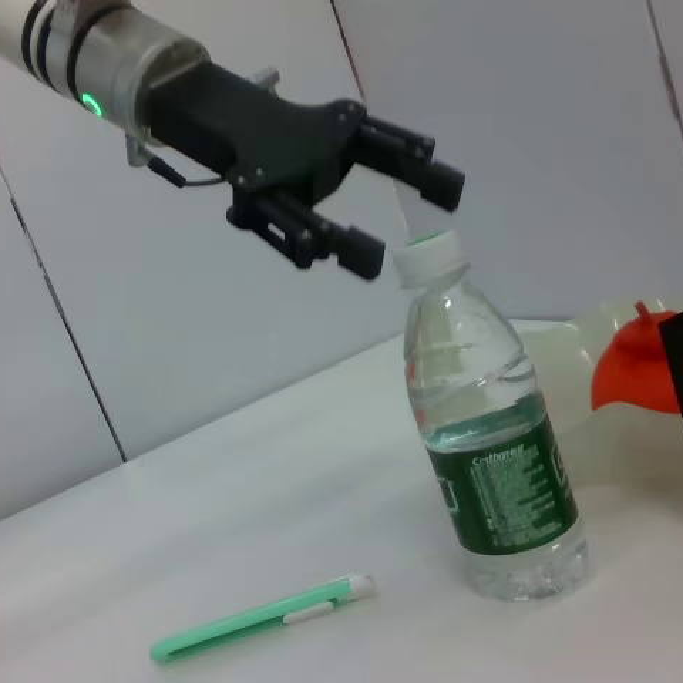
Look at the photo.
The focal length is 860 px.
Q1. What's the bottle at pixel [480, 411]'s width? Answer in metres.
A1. The bottle at pixel [480, 411]: about 0.057 m.

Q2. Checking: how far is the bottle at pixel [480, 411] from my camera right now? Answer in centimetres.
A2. Its depth is about 39.1 cm.

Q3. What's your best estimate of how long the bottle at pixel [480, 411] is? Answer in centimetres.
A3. Maybe 17.6 cm.

